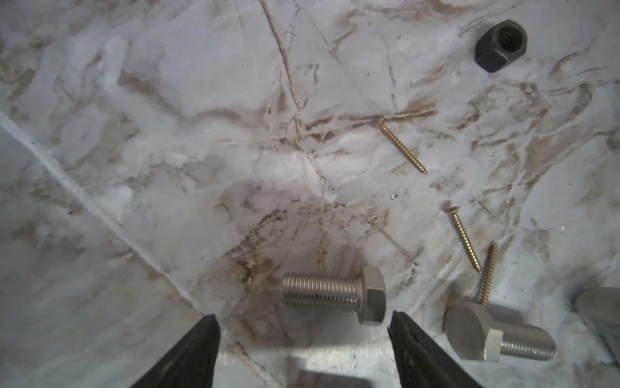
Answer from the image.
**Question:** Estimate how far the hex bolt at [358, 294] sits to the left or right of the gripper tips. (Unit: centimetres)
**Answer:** Right 2.7 cm

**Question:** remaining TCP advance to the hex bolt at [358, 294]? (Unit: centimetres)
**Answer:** Approximately 1.7 cm

